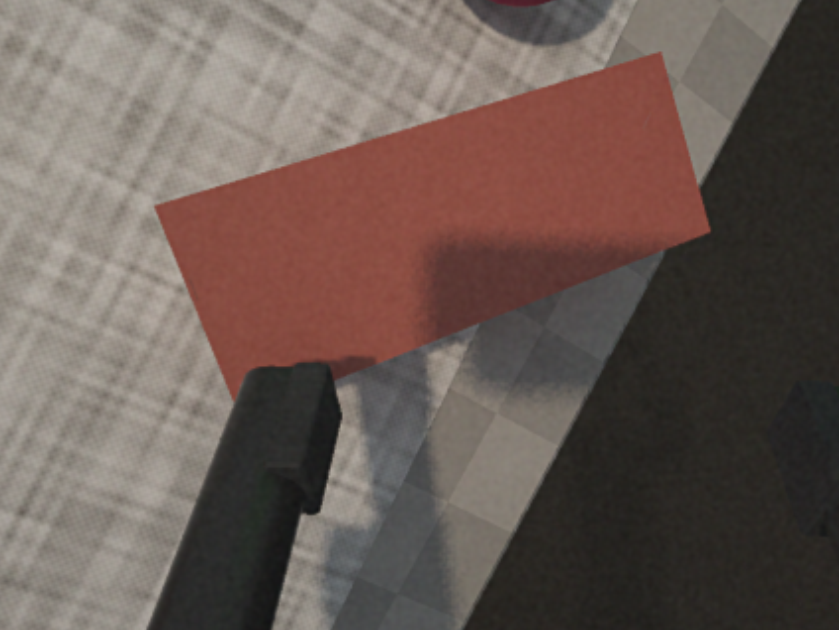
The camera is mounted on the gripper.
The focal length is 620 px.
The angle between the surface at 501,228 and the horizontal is 0 degrees.
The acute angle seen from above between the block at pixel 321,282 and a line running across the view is 20 degrees.
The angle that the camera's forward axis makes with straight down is 13 degrees.
